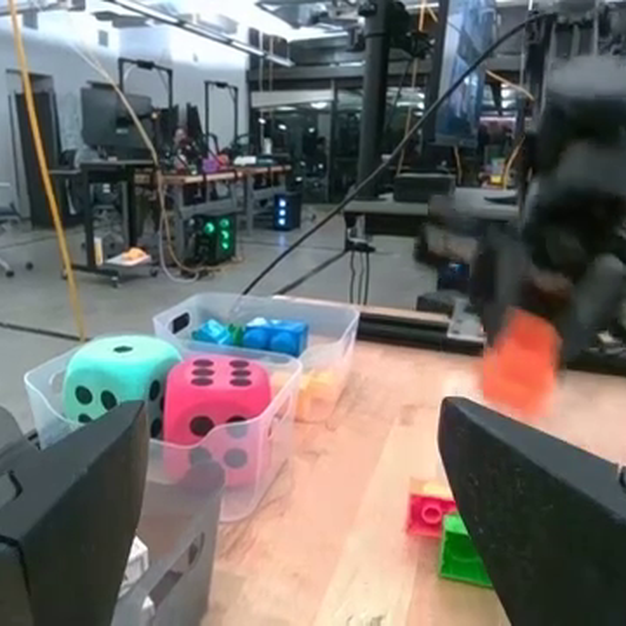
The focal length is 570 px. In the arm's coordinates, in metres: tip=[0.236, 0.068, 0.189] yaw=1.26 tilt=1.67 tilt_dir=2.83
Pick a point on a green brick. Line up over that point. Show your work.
Green brick: pixel (459, 564)
Spot straight below the gripper: below the image
Offset right in the image ≈ 0.131 m
Offset up in the image ≈ 0.201 m
Image right, in the arm's axes = (cos(yaw), sin(yaw)) = (cos(1.26), sin(1.26)) = (0.306, 0.952)
Image up, in the arm's axes = (-sin(yaw), cos(yaw)) = (-0.952, 0.306)
Move = offset right × image right + offset up × image up = 0.131 × (0.306, 0.952) + 0.201 × (-0.952, 0.306) = (-0.151, 0.186) m
New position = tip + move = (0.236, 0.068) + (-0.151, 0.186) = (0.085, 0.254) m
Length of the move = √((-0.151)² + 0.186²) = 0.240 m
Already lined up (within 0.02 m)? 0.240 ≥ 0.02, so no
